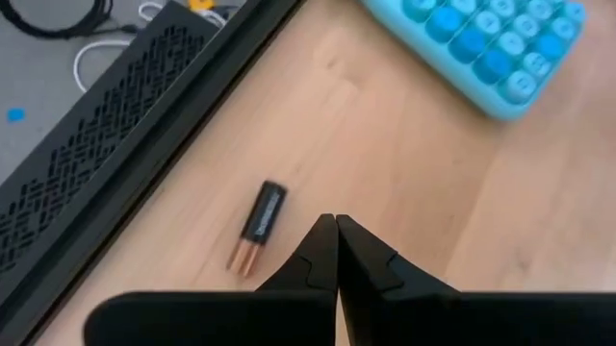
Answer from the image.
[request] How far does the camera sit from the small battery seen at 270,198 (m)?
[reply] 0.150
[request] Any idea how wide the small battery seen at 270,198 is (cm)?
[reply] 1.2
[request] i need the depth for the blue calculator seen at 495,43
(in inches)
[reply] 7.0
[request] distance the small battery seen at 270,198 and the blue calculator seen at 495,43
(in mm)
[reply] 156
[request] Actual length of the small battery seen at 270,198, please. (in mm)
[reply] 48
